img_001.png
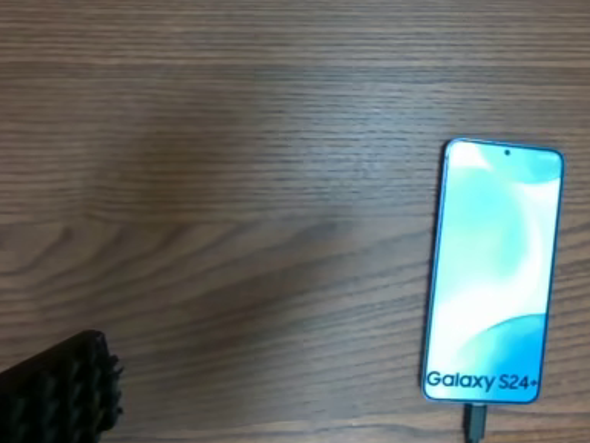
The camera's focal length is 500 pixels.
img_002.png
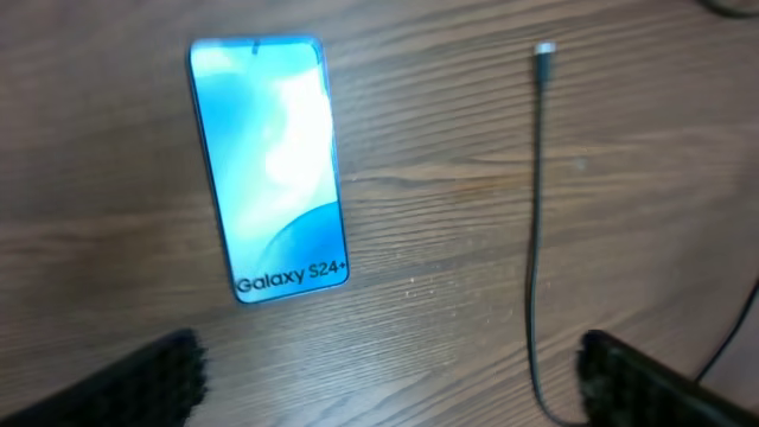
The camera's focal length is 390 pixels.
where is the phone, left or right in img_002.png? left
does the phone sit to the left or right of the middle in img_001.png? right
